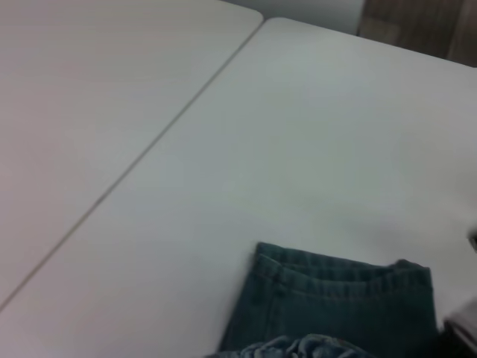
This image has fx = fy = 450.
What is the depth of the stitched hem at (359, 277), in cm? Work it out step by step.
Real size ≈ 16.9 cm
Edge pixels: (255, 273), (431, 281)
Size in the image = √((431 − 255)² + (281 − 273)²) = 176 px
Distance = focal length × real size ÷ size in the image = 450 × 16.9 ÷ 176 = 43.2 cm
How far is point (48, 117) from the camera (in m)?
0.594
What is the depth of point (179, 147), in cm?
56.4
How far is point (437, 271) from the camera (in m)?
0.456
